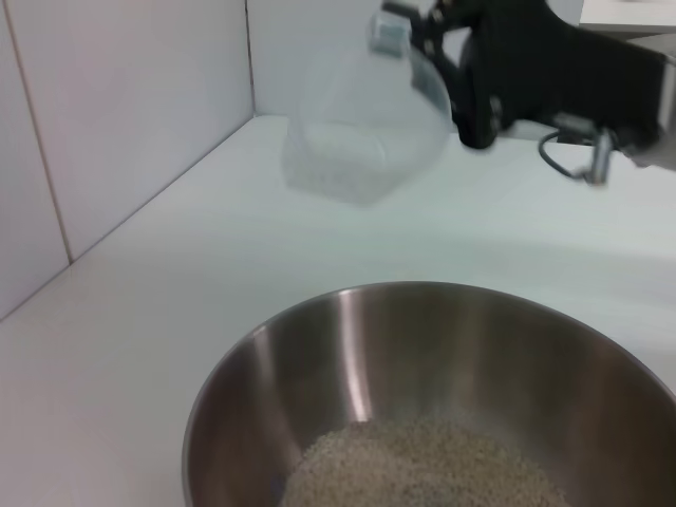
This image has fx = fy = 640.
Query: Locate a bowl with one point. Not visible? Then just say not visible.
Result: (x=359, y=360)
